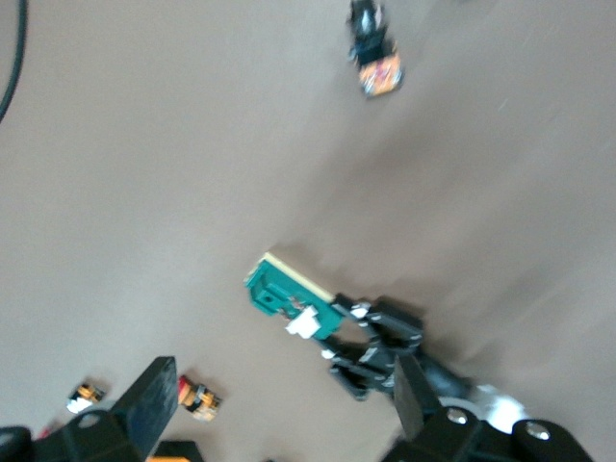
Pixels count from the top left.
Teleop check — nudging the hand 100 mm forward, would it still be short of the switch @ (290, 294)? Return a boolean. true
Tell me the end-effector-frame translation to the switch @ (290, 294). left by 9 mm; down by 37 mm; forward by 248 mm
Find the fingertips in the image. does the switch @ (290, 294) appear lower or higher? higher
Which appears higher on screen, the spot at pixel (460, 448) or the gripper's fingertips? the gripper's fingertips
